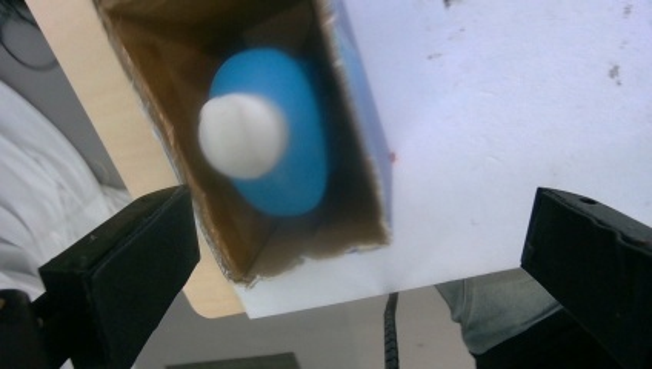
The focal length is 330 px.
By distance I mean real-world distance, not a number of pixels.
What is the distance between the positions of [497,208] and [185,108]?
28.1cm

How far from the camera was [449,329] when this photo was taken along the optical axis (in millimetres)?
1090

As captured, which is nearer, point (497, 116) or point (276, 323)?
point (497, 116)

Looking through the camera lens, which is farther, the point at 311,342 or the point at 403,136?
the point at 311,342

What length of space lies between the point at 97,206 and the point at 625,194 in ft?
4.410

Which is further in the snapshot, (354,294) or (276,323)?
(276,323)

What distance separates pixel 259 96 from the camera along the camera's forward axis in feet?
0.434

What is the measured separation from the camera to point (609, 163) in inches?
11.25

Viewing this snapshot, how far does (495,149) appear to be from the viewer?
0.297 meters

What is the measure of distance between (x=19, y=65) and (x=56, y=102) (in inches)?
5.89

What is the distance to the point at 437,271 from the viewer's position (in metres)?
0.344

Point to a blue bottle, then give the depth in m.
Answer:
(288,139), 0.137 m

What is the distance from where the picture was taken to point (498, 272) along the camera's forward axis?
44.9cm

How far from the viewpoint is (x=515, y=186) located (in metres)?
0.305

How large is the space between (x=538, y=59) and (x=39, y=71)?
4.594ft

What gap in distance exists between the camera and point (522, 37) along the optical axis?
26.6cm

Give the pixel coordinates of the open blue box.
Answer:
(362,116)

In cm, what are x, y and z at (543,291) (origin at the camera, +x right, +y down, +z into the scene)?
(29.7, 14.6, 44.8)

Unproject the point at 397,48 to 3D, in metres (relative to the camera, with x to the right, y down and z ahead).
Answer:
(0.062, -0.116, 0.283)
